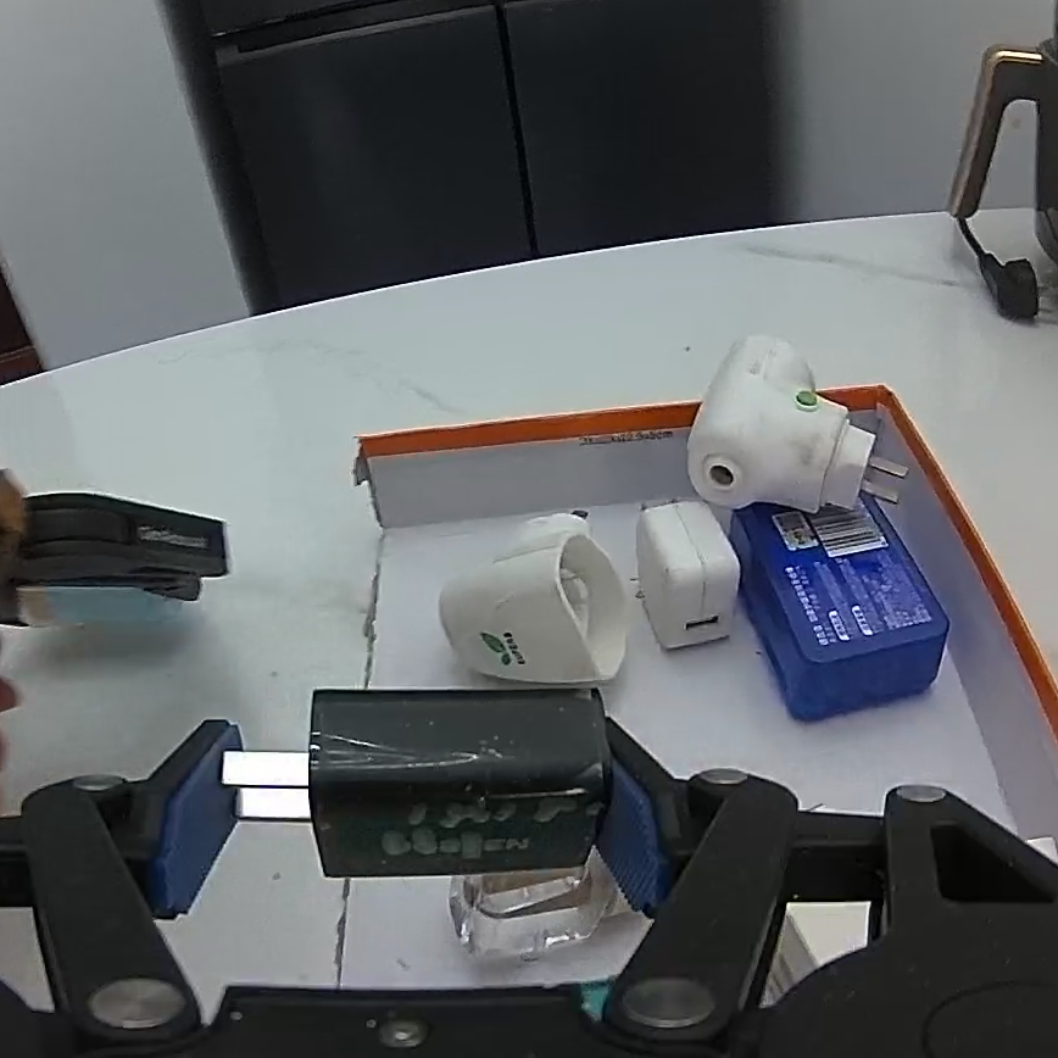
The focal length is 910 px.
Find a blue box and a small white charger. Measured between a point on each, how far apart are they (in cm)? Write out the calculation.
Blue box: at (841, 619), depth ≈ 27.8 cm
Small white charger: at (689, 589), depth ≈ 30.2 cm
Offset across the image ≈ 4.9 cm
Depth offset = 30.2 - 27.8 = 2.4 cm
Total distance = sqrt(offset across the image^2 + depth offset^2) = sqrt(4.9^2 + 2.4^2) = 5.5 cm
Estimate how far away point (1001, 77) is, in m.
0.41
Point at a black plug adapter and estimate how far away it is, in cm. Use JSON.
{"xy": [457, 796], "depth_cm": 11.5}
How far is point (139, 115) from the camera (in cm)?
115.2
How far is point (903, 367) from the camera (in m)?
0.44
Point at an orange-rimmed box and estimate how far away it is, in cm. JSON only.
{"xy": [984, 577], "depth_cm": 26.6}
